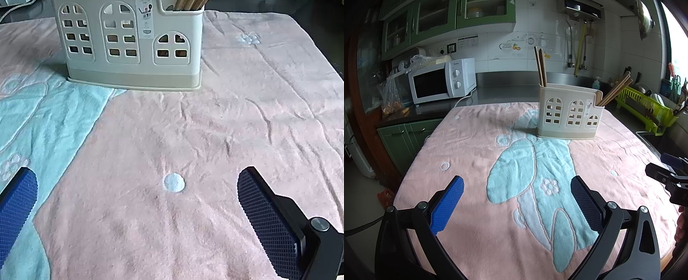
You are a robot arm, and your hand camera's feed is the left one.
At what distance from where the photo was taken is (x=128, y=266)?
0.195 m

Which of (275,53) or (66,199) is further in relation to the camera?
(275,53)

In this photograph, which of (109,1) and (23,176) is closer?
(23,176)

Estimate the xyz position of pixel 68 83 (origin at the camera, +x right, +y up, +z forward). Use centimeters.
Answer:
(-15.0, 7.9, 36.1)

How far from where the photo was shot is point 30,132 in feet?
0.957

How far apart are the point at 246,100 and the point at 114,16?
0.637 feet

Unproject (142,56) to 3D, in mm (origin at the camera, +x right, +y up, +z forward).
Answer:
(-36, 103, 319)

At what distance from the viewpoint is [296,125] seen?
30.0 cm

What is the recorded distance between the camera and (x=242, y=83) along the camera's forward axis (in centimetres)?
36.0

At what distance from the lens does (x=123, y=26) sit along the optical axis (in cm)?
29.1

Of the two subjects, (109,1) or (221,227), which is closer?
(221,227)

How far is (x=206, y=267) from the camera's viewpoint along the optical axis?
0.639ft

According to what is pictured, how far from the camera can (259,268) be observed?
0.626 feet

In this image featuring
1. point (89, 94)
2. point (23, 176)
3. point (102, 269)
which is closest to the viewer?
point (23, 176)

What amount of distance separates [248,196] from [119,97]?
0.267 m

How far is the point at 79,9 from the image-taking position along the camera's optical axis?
0.928ft

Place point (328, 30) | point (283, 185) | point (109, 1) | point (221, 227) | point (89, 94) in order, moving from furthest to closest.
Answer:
point (328, 30), point (89, 94), point (109, 1), point (283, 185), point (221, 227)

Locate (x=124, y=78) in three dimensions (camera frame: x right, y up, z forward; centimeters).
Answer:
(-6.3, 8.2, 34.5)

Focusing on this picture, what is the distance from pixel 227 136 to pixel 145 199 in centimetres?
11.3

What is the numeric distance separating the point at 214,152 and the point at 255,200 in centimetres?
17.8

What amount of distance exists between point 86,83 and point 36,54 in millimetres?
165

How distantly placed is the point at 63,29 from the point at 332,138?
0.368m

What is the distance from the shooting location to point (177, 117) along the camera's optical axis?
312mm
